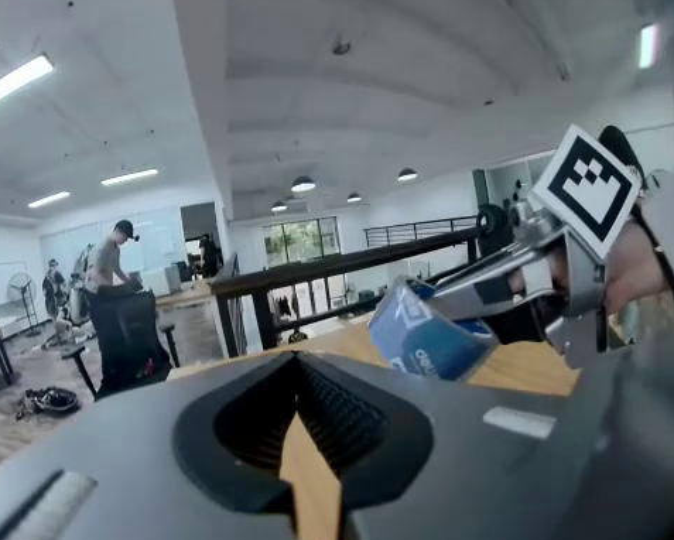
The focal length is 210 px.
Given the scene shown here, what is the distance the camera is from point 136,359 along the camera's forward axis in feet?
3.346

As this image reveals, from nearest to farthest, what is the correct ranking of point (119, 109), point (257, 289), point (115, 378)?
1. point (257, 289)
2. point (115, 378)
3. point (119, 109)

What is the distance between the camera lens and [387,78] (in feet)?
10.050

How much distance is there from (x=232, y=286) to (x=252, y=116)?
427.9 centimetres

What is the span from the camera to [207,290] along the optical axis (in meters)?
1.837

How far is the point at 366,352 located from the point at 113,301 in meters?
1.746

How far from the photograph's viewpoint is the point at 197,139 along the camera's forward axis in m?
3.421

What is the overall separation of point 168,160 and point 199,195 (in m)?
1.191

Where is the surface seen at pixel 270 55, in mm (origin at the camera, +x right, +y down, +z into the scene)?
(-816, -3067, 2088)

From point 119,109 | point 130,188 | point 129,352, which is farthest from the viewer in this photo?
point 130,188

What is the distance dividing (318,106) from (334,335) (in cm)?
449.3

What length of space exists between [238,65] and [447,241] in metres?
3.548

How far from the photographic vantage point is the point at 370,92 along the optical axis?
3.407m

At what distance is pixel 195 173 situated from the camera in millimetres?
4302

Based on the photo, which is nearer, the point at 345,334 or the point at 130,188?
the point at 345,334

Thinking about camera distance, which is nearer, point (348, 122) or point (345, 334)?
point (345, 334)

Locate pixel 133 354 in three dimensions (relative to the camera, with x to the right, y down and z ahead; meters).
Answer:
(-1.358, 0.626, 1.021)

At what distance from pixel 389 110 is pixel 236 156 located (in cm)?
391.8

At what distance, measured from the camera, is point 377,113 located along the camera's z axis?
4.163 m

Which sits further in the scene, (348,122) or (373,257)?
(348,122)

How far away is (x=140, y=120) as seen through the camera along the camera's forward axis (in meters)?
2.232

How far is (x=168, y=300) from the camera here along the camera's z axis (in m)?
1.494

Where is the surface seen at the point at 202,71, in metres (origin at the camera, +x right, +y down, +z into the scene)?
(-0.705, -1.118, 0.745)
